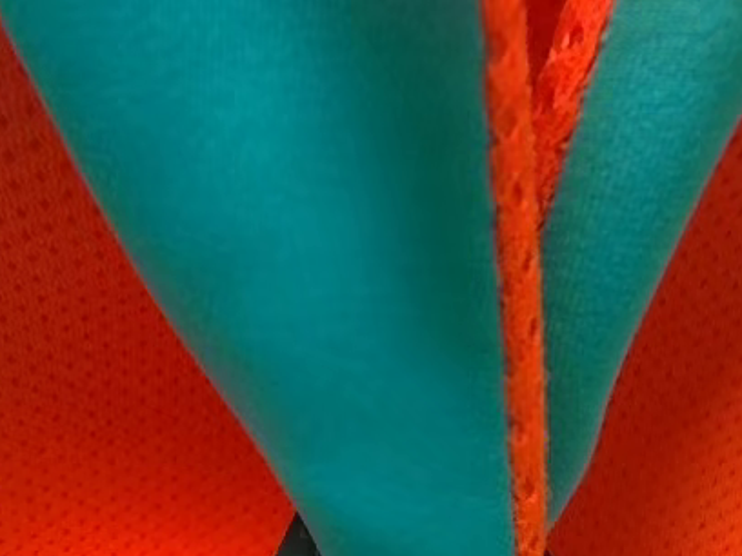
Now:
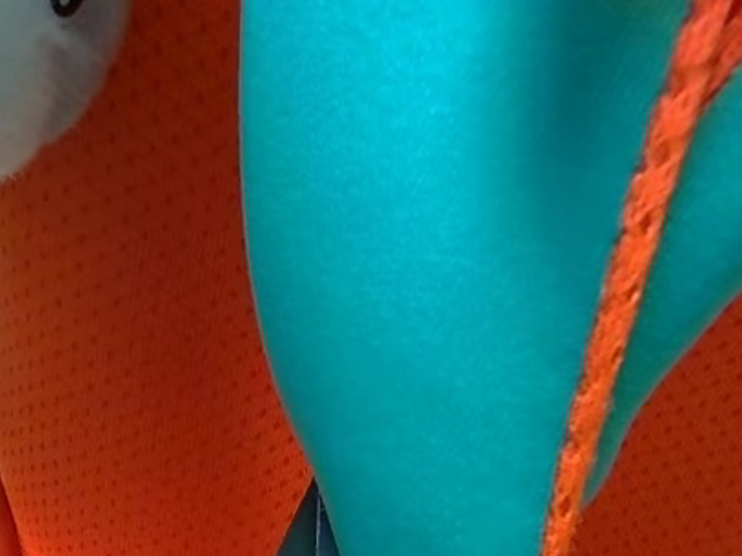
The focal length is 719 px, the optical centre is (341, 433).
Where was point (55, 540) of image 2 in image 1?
out of view
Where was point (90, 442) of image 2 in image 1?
out of view
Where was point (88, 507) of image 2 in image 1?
out of view
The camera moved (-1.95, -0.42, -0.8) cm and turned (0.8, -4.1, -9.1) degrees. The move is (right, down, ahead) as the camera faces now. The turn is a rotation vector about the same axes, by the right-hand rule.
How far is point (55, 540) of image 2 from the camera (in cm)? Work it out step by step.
Same point in image 1: out of view, so can't triangulate
Depth by eye ≈ 15.4 cm
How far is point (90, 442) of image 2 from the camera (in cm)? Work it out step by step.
Same point in image 1: out of view, so can't triangulate
Depth by eye ≈ 14.2 cm
